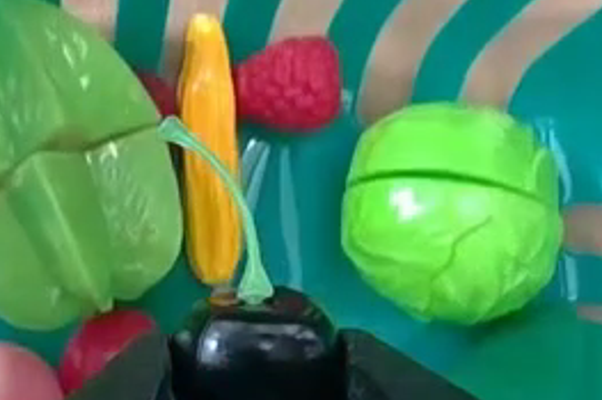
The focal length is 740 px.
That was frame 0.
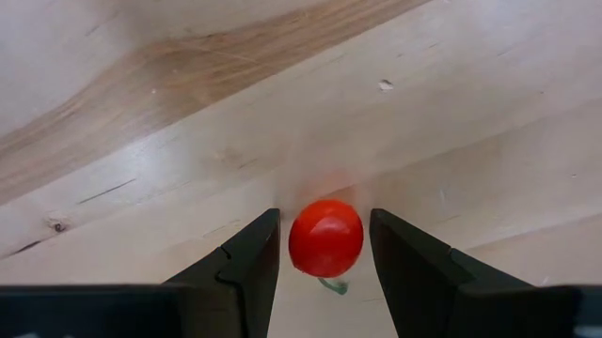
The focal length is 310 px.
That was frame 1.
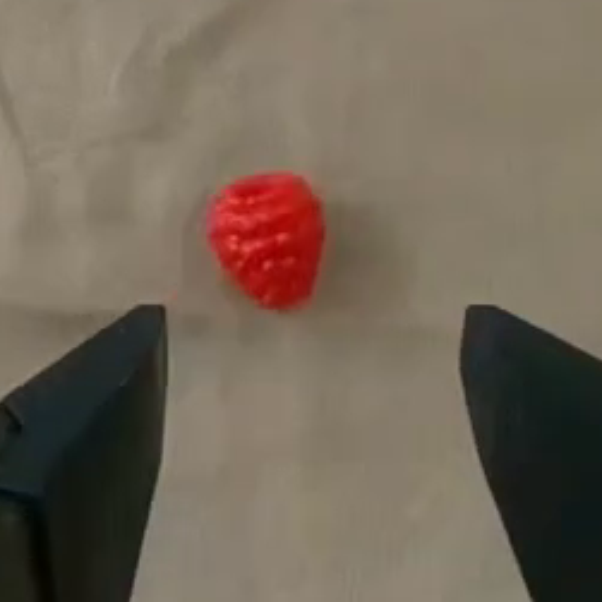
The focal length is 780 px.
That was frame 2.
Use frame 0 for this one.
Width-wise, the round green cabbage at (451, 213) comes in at 1.9 inches.
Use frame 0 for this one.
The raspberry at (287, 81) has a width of 1.0 inches.
